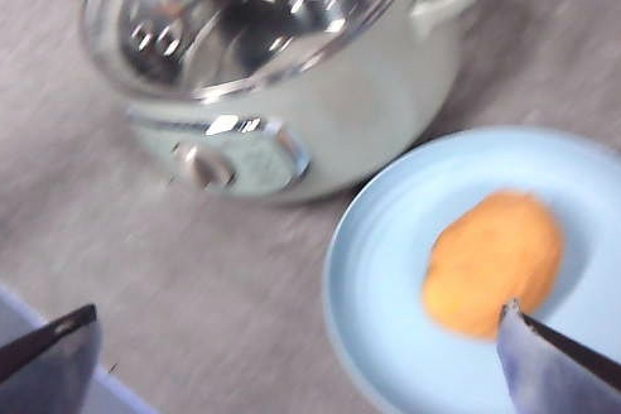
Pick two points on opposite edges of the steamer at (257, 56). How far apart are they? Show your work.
Physical span ≈ 24.4 cm
Edge pixels: (87, 56), (458, 56)
Span in the image = 458 - 87 = 371 px
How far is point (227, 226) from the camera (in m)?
0.435
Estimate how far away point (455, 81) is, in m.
0.396
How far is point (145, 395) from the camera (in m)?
0.388
